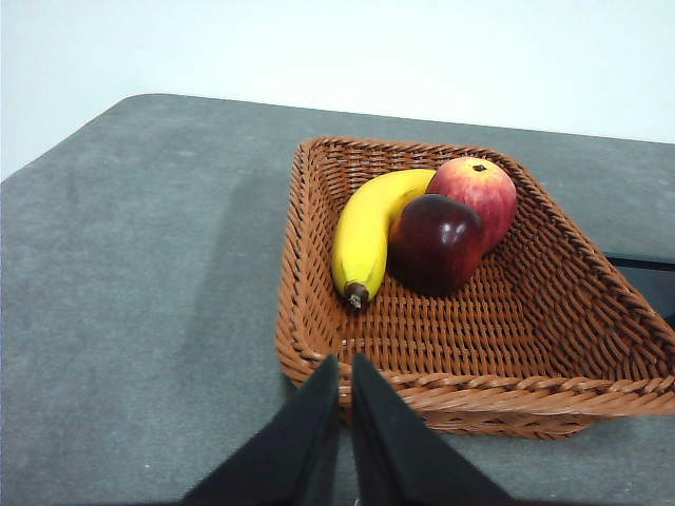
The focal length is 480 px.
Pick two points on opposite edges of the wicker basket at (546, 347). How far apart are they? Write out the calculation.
Real span ≈ 19.5 cm
Edge pixels: (281, 277), (647, 301)
Span in the image = √((647 − 281)² + (301 − 277)²) = 367 px
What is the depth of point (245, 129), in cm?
61.3
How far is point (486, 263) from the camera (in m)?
0.371
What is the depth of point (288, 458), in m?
0.077
